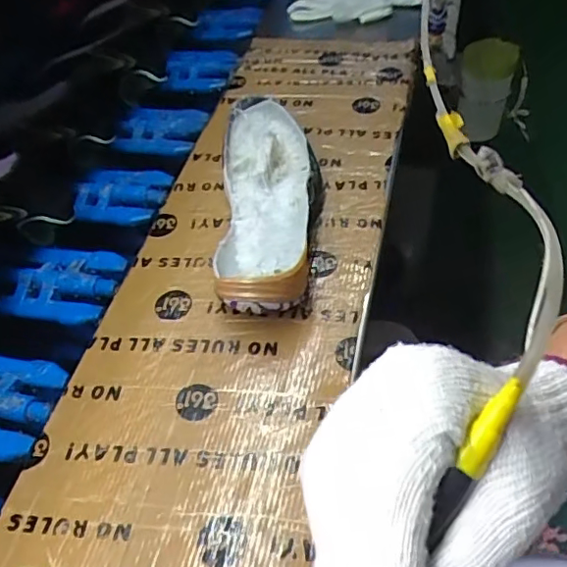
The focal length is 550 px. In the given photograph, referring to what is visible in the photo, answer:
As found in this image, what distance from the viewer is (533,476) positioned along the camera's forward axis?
0.653ft

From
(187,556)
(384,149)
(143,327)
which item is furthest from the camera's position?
(384,149)

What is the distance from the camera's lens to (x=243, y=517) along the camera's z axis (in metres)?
0.38

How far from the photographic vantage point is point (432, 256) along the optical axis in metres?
1.28

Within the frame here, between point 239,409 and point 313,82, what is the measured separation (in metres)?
0.46

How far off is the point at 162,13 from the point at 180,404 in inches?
25.81

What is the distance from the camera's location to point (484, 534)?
19.0cm

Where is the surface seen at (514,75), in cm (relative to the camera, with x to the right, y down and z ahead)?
(31.9, -28.8, 75.6)

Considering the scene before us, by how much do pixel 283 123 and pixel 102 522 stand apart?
1.351ft

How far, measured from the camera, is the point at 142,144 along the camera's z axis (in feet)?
2.42

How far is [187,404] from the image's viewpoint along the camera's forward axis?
437mm

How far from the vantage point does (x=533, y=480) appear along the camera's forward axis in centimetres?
19.8

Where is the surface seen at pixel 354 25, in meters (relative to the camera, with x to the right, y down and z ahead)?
(0.100, -0.361, 0.768)

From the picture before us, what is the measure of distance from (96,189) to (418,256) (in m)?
0.81

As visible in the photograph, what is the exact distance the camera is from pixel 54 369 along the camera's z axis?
20.33 inches

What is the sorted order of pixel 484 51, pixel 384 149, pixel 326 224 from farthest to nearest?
pixel 484 51, pixel 384 149, pixel 326 224

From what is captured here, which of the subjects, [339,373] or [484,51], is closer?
[339,373]

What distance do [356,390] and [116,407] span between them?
267mm

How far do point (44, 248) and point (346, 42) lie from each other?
0.47 m

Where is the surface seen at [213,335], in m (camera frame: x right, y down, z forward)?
(-0.061, 0.045, 0.475)

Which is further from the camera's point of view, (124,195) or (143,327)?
(124,195)

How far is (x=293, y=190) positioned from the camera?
1.785 ft

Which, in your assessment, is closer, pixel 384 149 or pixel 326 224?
pixel 326 224
